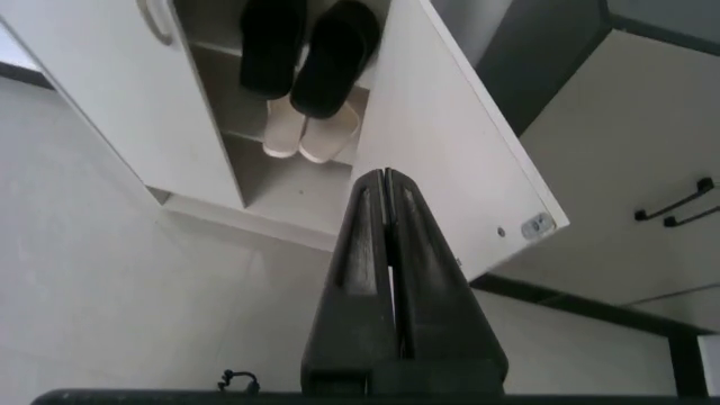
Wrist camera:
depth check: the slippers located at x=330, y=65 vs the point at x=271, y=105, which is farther It would be the point at x=271, y=105.
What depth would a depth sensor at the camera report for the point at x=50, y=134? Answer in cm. 111.1 centimeters.
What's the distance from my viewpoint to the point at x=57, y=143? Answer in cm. That's 111.1 centimeters.
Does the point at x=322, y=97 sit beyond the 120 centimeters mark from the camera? no
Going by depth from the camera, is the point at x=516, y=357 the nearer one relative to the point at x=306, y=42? no
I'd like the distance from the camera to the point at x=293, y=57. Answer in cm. Approximately 57.2 centimeters.
